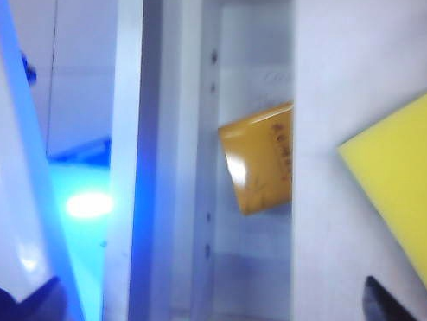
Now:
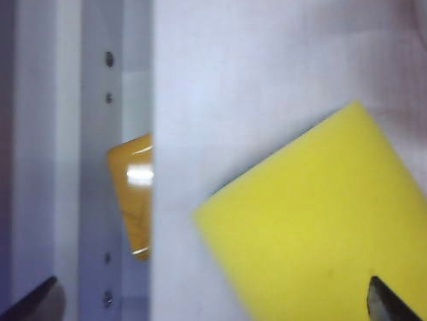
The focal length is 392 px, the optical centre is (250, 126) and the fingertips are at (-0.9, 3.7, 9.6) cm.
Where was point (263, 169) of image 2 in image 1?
[392, 118]
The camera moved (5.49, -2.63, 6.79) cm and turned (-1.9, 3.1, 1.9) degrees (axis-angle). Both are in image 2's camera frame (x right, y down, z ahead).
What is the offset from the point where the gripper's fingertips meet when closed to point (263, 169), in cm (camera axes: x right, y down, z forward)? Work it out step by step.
In image 1: (392, 118)
Lens distortion: small
With the camera's turn undone = (392, 118) rotated by (1.9, -3.1, -1.9) degrees = (368, 101)
Disparity in x = 368 - 263 = 105 px
Pixels from centre = 368 - 250 = 118 px
Depth = (focal length * move right - pixels from centre * move ahead) / disparity = (392 * 5.49 - 118 * 6.79) / 105 = (2152.08 - 801.22) / 105 = 1350.86 / 105 = 12.9 cm
Right of the camera = (x - centre x) * depth / focal length = (263 - 250) * 12.9 / 392 = 0.4 cm
Down from the camera = (y - centre y) * depth / focal length = (169 - 126) * 12.9 / 392 = 1.4 cm
From the fingertips = (right, down, depth) - fingertips = (0.4, 1.4, 12.9) - (-0.9, 3.7, 9.6) = (1.3, -2.3, 3.3) cm
Between the fingers? no
